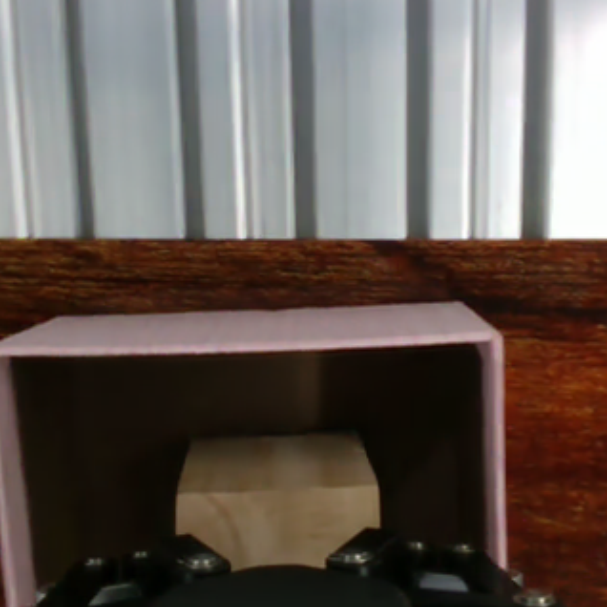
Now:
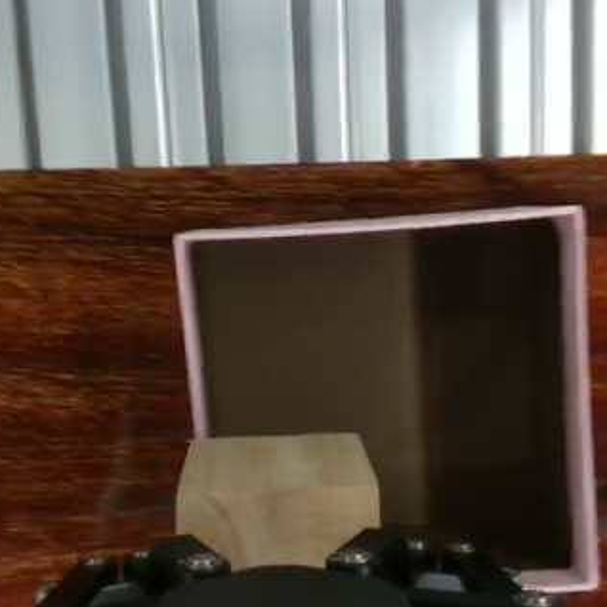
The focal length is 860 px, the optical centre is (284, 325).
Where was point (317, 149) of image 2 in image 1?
[207, 215]
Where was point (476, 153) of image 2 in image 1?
[401, 230]
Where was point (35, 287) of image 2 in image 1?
out of view
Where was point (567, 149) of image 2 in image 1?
[515, 231]
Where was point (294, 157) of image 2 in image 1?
[180, 226]
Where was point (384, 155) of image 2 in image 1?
[289, 227]
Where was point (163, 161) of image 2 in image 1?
[20, 226]
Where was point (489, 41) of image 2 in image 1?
[419, 95]
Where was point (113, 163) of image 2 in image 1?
out of view
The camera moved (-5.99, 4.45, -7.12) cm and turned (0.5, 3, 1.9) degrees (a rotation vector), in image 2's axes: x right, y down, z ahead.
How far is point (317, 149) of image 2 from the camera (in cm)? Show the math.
In image 1: (207, 215)
Lens distortion: small
Corrected for the turn = (207, 215) rotated by (-0.5, -3, -1.9) degrees = (158, 225)
Shift in x = 158 - 317 = -159 px
Pixels from centre = 158 - 284 = -126 px
Depth = (focal length * move right - pixels from centre * move ahead) / shift = (860 * (-5.99) - (-126) * (-7.12)) / (-159) = (-5151.4 - 897.12) / (-159) = -6048.52 / (-159) = 38.0 cm
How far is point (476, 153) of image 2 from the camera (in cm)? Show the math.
In image 1: (401, 230)
Lens distortion: small
Corrected for the turn = (401, 230) rotated by (-0.5, -3, -1.9) degrees = (352, 235)
Shift in x = 352 - 476 = -124 px
Pixels from centre = 352 - 284 = 68 px
Depth = (focal length * move right - pixels from centre * move ahead) / shift = (860 * (-5.99) - 68 * (-7.12)) / (-124) = (-5151.4 - (-484.16)) / (-124) = -4667.24 / (-124) = 37.6 cm
